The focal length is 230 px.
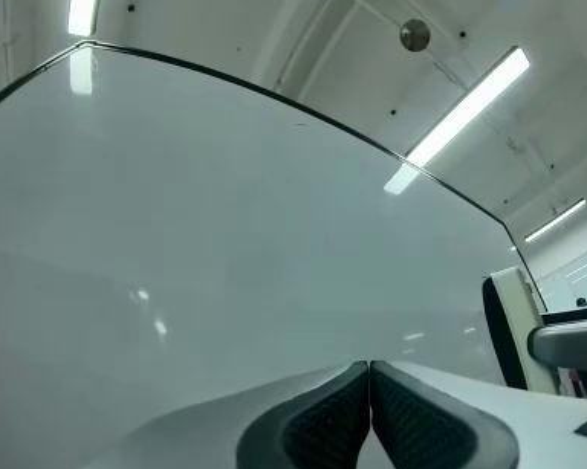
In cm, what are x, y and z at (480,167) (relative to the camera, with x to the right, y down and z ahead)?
(243.6, -98.3, 238.2)

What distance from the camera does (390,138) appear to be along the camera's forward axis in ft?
7.829

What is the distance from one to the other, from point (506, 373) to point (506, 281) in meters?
0.070

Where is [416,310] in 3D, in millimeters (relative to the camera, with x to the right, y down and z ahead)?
(136, 87, 226)

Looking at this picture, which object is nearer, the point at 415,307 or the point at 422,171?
the point at 415,307

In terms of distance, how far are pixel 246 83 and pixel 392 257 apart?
0.368 meters

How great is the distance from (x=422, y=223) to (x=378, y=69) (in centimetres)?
212.8

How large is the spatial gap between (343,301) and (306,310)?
3.8 cm

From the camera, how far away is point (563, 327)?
0.237 ft

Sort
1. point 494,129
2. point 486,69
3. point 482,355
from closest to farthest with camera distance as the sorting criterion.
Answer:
point 482,355, point 486,69, point 494,129

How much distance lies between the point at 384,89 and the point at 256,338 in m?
2.473

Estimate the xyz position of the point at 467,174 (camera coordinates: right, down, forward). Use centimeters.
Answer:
(230.4, -88.3, 252.6)

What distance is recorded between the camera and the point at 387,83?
6.166ft

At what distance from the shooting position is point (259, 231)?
21.3 cm

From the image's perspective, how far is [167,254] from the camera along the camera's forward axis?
0.171 metres

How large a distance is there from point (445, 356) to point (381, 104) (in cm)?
248.1

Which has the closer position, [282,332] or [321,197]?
[282,332]

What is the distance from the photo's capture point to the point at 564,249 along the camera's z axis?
2.366 metres

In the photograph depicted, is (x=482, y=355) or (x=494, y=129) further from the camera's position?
(x=494, y=129)

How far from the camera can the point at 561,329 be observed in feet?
0.237

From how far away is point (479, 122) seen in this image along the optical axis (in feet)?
6.391

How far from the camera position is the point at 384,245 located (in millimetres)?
270

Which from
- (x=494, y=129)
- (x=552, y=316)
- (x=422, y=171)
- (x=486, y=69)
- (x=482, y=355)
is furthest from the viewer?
(x=494, y=129)
